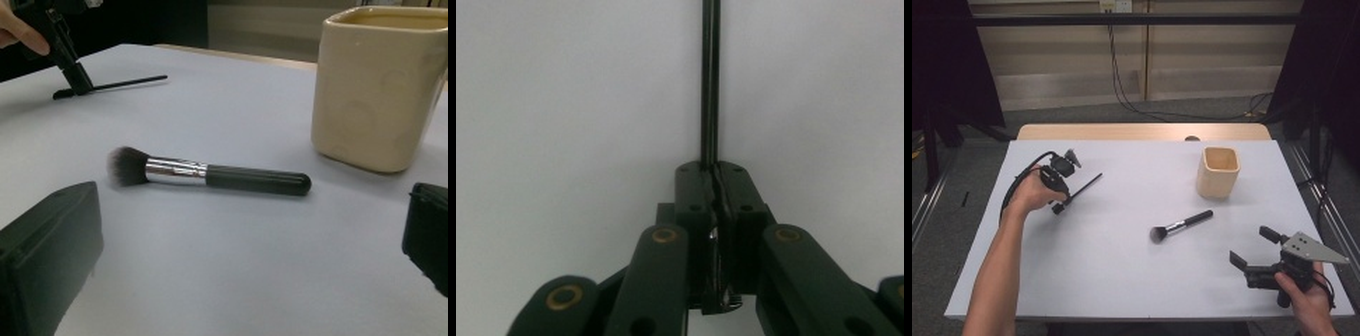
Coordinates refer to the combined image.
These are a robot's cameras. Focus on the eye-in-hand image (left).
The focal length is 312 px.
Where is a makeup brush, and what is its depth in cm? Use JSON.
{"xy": [206, 173], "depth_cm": 24.2}
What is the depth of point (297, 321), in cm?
15.7
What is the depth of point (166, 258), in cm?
19.6
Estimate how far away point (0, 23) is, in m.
0.34
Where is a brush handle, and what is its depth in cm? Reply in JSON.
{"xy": [258, 180], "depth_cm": 23.4}
